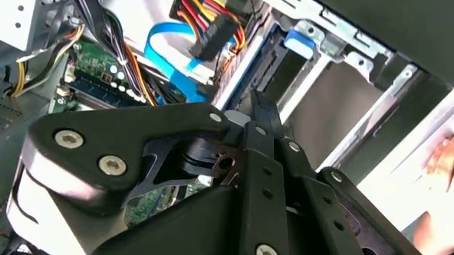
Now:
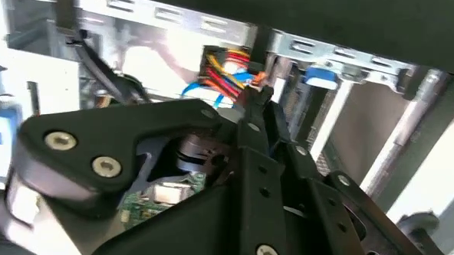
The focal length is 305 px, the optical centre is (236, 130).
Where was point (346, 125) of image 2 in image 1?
[313, 124]
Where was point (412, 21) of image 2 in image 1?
[402, 1]
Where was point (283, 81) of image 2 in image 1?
[261, 39]
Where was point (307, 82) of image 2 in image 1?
[286, 44]
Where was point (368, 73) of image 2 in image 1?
[347, 52]
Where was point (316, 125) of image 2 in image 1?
[283, 100]
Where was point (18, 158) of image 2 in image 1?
on the gripper
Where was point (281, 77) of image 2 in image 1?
[260, 34]
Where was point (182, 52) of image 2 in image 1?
hidden
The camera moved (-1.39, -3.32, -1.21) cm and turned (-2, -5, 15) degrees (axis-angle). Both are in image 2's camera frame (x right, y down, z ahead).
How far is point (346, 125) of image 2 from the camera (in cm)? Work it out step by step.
Match in image 1: (313, 124)
Lens distortion: small
Corrected for the turn = (313, 124) rotated by (2, 5, -15) degrees = (336, 89)
Parallax in y = 89 - 125 = -36 px
Pixels from centre = 89 - 130 = -41 px
Depth = (focal length · move down - pixels from centre · move ahead) / parallax = (305 · (-3.32) - (-41) · (-1.21)) / (-36) = (-1012.6 - 49.61) / (-36) = -1062.21 / (-36) = 29.5 cm
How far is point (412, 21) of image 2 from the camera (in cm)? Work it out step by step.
Match in image 1: (402, 1)
Lens distortion: small
Corrected for the turn = (402, 1) rotated by (2, 5, -15) degrees = (397, -63)
Parallax in y = -63 - 21 = -84 px
Pixels from centre = -63 - 130 = -193 px
Depth = (focal length · move down - pixels from centre · move ahead) / parallax = (305 · (-3.32) - (-193) · (-1.21)) / (-84) = (-1012.6 - 233.53) / (-84) = -1246.13 / (-84) = 14.8 cm
